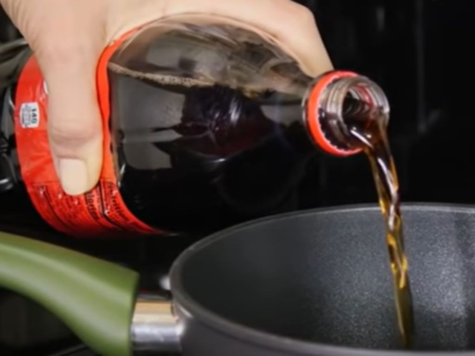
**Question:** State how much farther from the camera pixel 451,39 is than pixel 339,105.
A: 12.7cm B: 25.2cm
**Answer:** A

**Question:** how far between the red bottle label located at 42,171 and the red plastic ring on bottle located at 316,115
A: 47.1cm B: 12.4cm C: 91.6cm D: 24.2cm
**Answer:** B

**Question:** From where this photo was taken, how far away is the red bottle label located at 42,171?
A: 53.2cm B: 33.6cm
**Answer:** A

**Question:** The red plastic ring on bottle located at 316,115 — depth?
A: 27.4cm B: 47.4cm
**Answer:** B

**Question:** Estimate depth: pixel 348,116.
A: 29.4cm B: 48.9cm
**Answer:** B

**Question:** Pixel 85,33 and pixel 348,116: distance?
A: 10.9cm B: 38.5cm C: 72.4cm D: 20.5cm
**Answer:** A

